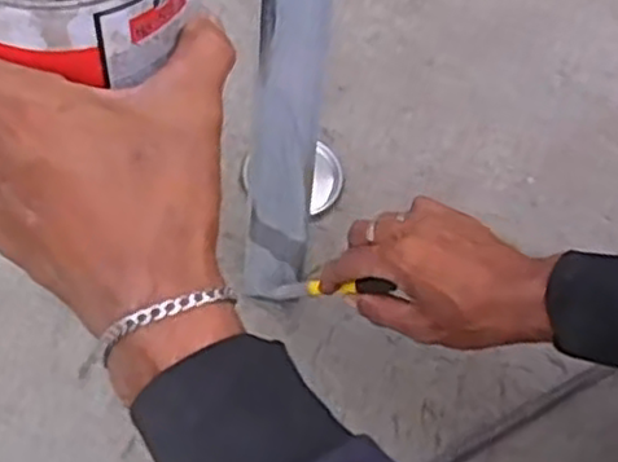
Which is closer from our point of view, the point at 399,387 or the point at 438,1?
the point at 399,387

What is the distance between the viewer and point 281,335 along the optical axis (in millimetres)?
731

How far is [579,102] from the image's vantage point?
86.8 cm

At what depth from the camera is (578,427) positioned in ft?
2.347

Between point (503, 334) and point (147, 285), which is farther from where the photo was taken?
point (503, 334)

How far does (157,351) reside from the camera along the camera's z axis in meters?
0.280

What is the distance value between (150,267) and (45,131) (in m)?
0.061

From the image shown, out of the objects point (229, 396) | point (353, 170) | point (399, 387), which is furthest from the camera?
point (353, 170)

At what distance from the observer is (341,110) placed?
0.836 metres

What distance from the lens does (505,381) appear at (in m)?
0.729

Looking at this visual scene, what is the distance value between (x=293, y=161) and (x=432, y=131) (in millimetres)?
254

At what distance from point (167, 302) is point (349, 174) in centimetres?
53.3

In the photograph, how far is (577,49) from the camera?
0.902 meters

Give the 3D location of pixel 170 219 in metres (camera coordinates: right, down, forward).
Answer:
(-0.047, -0.004, 0.287)

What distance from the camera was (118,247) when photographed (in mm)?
284

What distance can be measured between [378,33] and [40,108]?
631mm

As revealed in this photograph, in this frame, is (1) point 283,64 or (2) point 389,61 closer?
(1) point 283,64

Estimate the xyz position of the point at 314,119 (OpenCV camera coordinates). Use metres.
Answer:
(0.003, -0.081, 0.612)

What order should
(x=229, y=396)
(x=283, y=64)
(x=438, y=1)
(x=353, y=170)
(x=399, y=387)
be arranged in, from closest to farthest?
(x=229, y=396) < (x=283, y=64) < (x=399, y=387) < (x=353, y=170) < (x=438, y=1)

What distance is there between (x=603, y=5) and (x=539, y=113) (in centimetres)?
18.3

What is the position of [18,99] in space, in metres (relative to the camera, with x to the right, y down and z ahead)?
(-0.104, -0.047, 0.292)

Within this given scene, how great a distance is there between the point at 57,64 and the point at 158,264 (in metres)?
0.091

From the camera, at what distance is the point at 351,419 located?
70.2 centimetres
